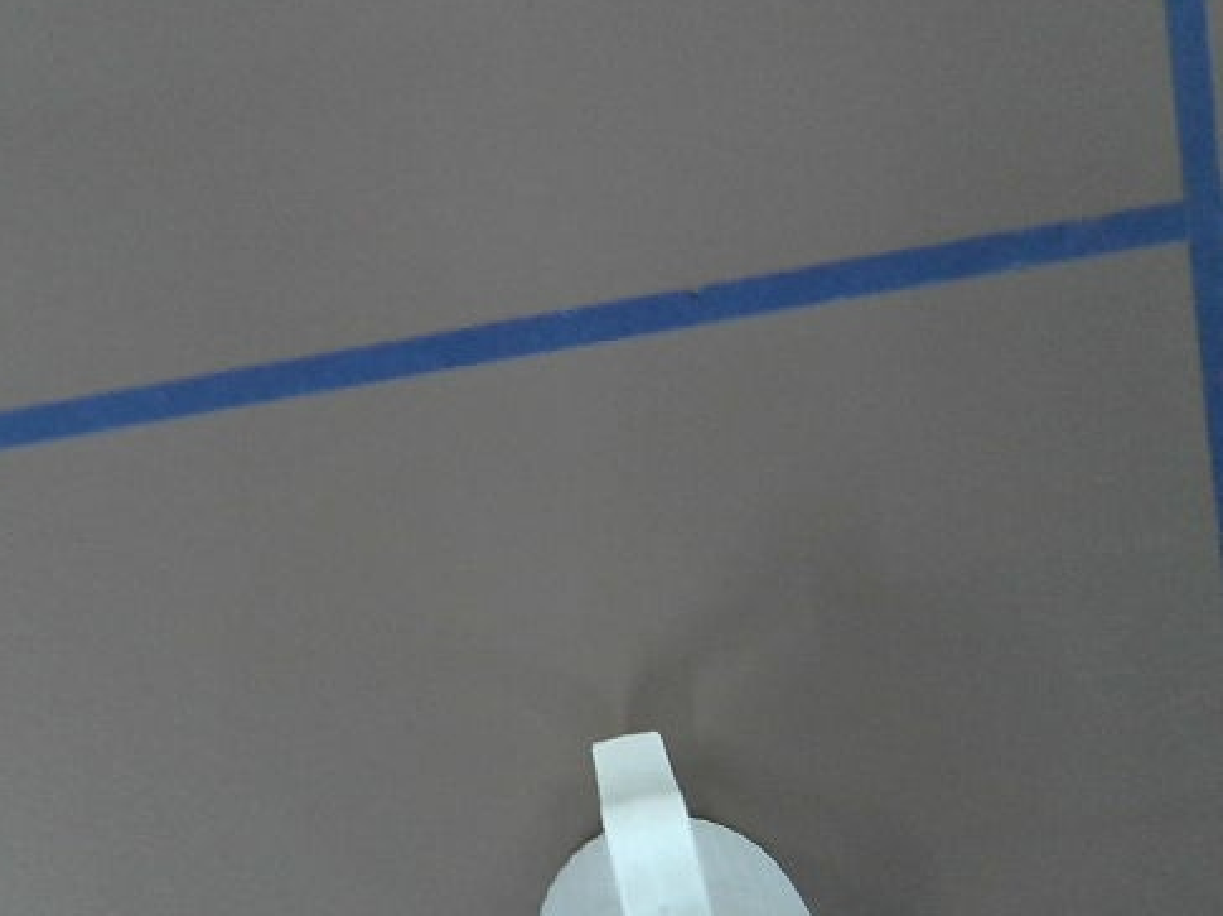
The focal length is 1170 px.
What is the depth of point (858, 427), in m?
0.314
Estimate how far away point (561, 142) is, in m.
0.307
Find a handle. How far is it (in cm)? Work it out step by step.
Position in the image: (661, 889)
Edge pixels: (607, 851), (693, 830)
Size in pixels = sqrt((693 - 607)^2 + (851 - 830)^2) = 89 px
Real size: about 1.9 cm
Distance = focal length * real size / size in pixels = 1170 * 1.9 / 89 = 25.0 cm
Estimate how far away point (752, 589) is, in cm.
32.1
